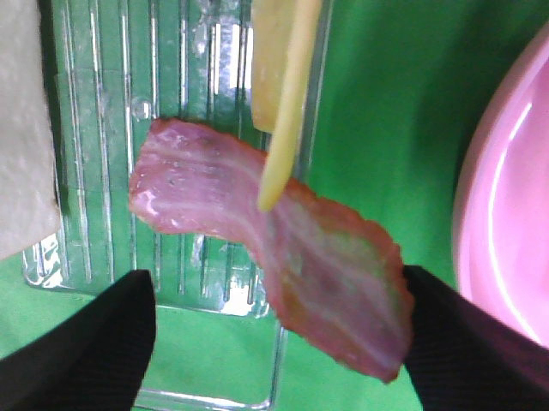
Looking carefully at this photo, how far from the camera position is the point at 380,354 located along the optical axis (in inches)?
3.95

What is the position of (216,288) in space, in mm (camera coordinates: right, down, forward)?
(-26, 47, 194)

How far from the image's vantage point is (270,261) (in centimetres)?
12.9

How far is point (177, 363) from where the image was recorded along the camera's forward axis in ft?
0.701

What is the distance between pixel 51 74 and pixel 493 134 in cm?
15.7

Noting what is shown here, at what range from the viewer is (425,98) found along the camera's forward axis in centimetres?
15.5

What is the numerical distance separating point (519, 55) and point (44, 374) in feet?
0.534

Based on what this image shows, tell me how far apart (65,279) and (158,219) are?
2.47 inches

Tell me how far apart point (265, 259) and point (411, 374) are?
5.2 centimetres

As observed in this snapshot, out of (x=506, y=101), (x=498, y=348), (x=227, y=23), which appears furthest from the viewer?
(x=227, y=23)

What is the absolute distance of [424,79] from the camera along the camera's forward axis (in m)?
0.152

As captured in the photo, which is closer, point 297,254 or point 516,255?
point 297,254

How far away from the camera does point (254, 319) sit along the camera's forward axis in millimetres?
199

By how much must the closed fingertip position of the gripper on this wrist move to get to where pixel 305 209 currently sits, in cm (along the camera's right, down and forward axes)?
(0.8, -2.6, -1.6)

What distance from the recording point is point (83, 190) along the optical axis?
0.182 meters

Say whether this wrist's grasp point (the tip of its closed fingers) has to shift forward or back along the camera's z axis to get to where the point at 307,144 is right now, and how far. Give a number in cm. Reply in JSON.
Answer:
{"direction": "forward", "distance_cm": 4.4}

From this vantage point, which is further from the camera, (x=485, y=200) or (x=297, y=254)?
(x=485, y=200)

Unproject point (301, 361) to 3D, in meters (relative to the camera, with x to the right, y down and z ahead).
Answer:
(0.014, 0.085, 0.206)

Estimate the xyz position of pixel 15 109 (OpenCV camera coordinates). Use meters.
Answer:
(-0.090, -0.027, 0.149)

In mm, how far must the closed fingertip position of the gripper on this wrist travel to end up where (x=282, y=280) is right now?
6

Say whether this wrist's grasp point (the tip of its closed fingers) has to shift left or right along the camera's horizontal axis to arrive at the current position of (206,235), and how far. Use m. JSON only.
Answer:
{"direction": "left", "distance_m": 0.028}

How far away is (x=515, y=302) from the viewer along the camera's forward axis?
0.176 m

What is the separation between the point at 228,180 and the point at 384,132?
0.203 ft

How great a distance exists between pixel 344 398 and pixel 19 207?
171 millimetres

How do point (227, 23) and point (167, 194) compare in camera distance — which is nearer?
point (227, 23)

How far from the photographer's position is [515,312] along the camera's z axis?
177mm

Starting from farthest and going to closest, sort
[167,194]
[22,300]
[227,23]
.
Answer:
[22,300] → [167,194] → [227,23]
